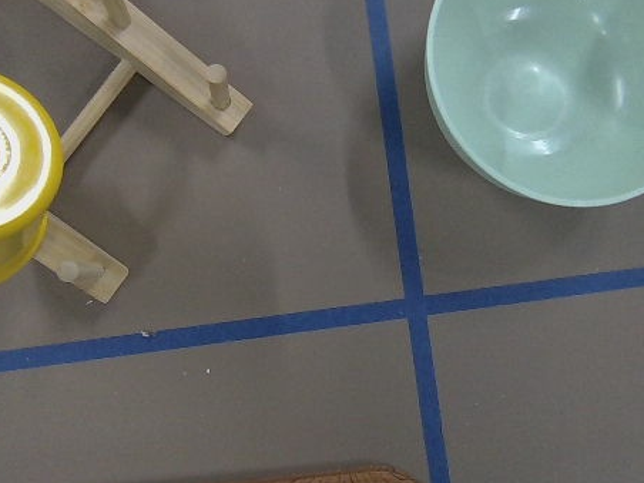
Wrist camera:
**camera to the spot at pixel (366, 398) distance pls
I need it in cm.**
33.6cm

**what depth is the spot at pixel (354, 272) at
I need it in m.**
0.339m

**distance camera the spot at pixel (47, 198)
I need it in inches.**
9.2in

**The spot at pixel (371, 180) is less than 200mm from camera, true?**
no

